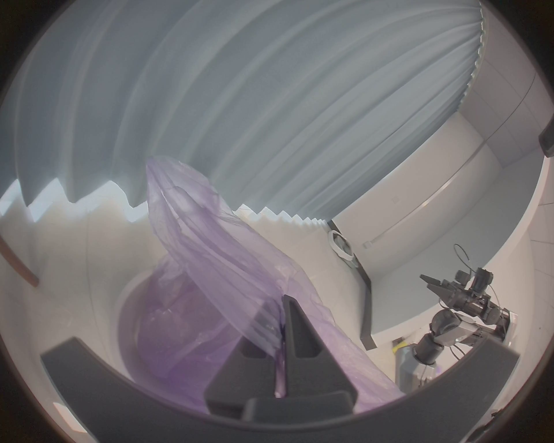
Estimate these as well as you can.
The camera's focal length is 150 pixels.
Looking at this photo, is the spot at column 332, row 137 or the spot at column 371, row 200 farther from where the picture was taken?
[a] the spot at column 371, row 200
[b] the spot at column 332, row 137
a

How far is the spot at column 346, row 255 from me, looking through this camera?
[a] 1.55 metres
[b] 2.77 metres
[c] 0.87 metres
a

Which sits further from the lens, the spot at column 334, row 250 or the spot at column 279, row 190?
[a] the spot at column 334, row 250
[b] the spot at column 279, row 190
a

